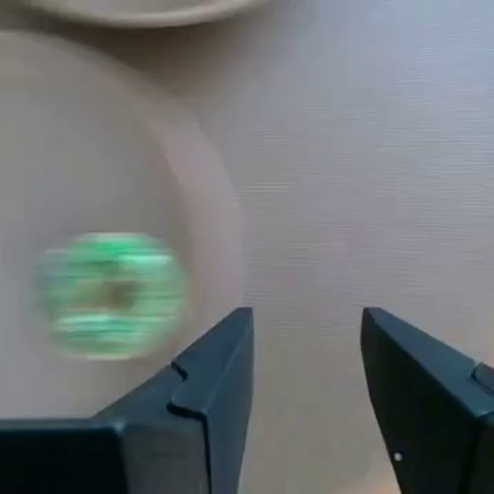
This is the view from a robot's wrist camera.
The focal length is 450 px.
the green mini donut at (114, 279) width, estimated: 2.5 in.
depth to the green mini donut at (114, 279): 7.7 in.
